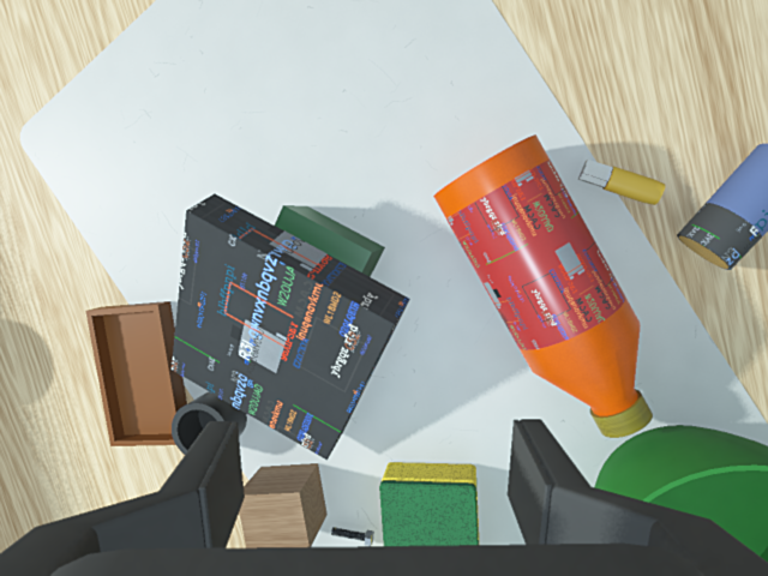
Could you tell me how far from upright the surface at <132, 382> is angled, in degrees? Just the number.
90
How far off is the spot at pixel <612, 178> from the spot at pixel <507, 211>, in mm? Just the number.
82
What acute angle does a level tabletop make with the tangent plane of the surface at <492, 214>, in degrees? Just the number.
16
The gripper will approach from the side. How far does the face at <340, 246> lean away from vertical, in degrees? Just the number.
90
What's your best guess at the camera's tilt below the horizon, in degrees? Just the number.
77
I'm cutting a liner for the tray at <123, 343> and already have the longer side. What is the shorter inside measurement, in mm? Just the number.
50
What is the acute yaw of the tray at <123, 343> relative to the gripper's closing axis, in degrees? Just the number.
84
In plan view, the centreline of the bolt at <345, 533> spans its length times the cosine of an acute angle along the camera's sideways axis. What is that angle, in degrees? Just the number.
4
